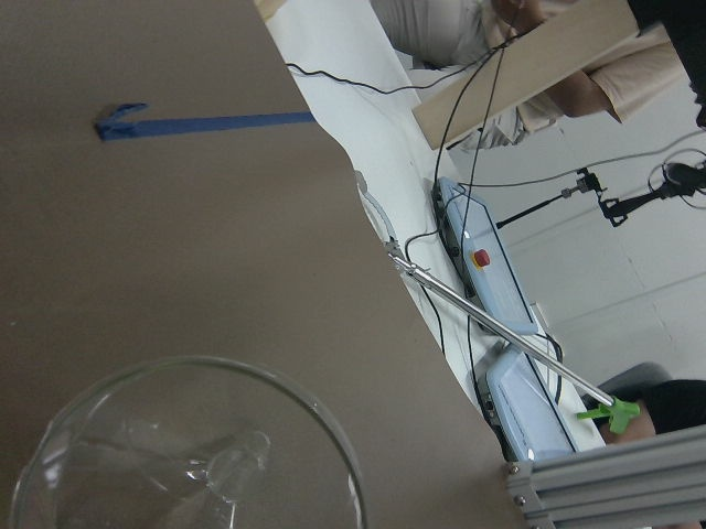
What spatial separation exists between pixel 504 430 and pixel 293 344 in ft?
1.681

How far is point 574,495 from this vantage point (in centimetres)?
43.2

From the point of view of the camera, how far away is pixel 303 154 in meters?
0.423

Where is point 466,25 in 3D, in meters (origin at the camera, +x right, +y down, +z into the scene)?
(0.302, -0.645, 1.369)

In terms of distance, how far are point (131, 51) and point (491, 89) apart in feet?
2.772

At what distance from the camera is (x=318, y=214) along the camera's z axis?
15.82 inches

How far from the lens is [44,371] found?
19.8 cm

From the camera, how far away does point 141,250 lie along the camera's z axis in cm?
25.7

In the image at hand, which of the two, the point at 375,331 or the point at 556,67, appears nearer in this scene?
the point at 375,331

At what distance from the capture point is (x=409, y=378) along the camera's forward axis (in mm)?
407

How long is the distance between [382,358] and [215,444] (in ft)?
0.570

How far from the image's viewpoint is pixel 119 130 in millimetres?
278

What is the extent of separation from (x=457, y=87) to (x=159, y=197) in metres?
0.892

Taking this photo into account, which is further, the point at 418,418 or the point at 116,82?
the point at 418,418

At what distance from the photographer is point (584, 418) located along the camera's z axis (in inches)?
41.46

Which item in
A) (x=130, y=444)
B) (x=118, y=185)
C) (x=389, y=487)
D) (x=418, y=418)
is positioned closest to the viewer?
(x=130, y=444)

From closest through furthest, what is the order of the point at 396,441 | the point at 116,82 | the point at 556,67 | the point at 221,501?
1. the point at 221,501
2. the point at 116,82
3. the point at 396,441
4. the point at 556,67

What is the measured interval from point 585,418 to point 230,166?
0.983m

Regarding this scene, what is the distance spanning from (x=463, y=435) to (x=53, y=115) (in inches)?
14.81

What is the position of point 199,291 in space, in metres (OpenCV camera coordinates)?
(-0.083, 0.013, 0.276)

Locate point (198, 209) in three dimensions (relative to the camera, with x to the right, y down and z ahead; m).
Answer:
(-0.091, -0.033, 0.300)

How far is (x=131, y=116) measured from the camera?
289 millimetres

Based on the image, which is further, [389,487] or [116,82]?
[389,487]
